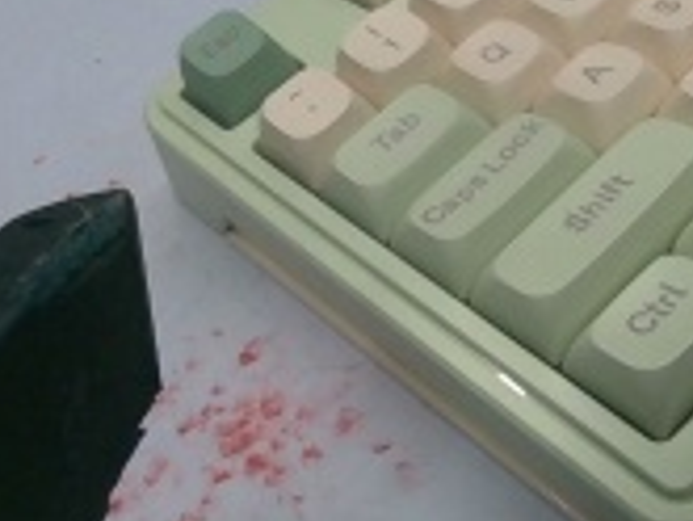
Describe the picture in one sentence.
The corner of a pale green and cream keyboard sits on a whitish surface beside scattered reddish bits, with a dark gripper finger at the left edge.

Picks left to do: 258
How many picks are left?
258 picks

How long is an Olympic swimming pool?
50 metres

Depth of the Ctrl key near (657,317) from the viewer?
~0.115 m

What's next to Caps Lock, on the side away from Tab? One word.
Shift

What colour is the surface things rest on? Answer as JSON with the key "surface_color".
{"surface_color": "white"}

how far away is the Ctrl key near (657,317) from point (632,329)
~0.004 m

